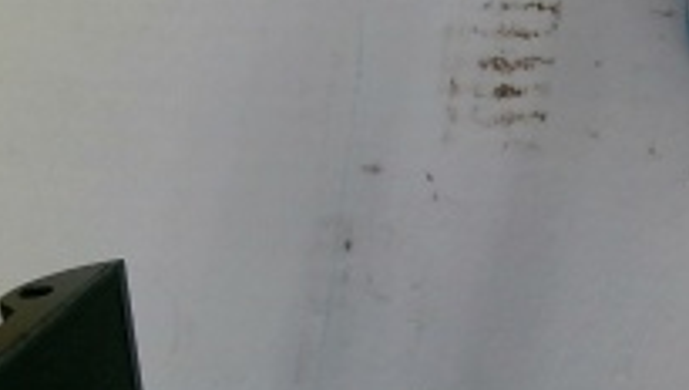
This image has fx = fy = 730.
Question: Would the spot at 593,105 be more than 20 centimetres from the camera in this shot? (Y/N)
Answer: Y

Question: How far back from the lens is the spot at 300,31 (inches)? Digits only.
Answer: 12.3

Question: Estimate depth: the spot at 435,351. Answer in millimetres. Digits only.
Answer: 277

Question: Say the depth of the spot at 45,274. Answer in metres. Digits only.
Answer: 0.324

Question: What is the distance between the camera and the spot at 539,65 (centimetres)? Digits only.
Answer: 28.4

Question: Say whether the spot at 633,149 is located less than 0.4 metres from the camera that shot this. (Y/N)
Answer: Y

